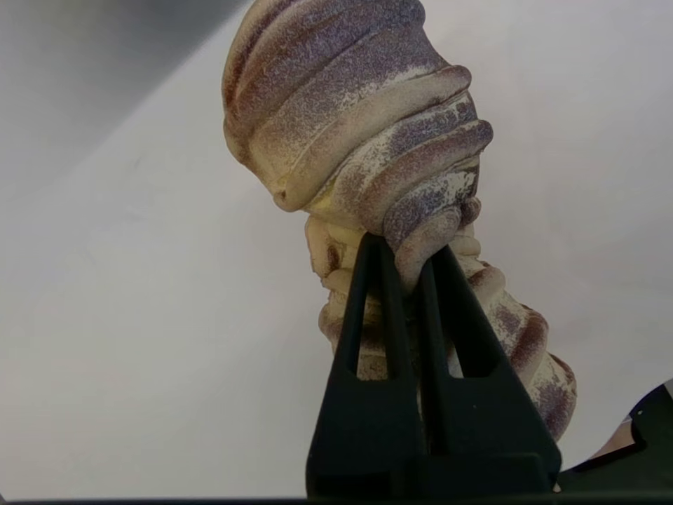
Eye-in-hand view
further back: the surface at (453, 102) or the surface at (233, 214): the surface at (233, 214)
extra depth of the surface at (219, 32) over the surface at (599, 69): 5 centimeters
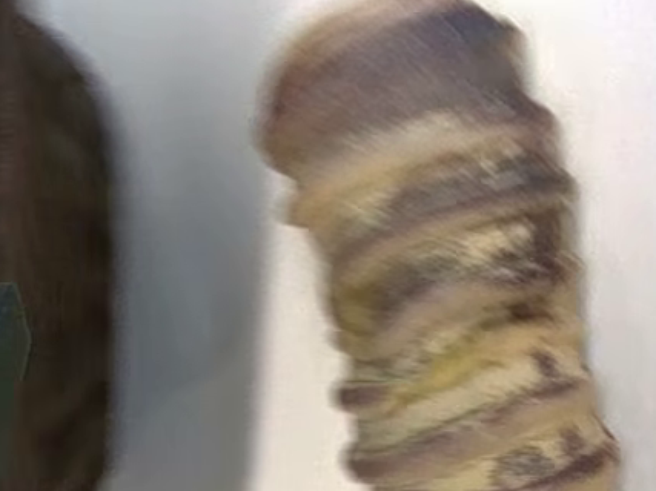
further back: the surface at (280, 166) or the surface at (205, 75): the surface at (205, 75)
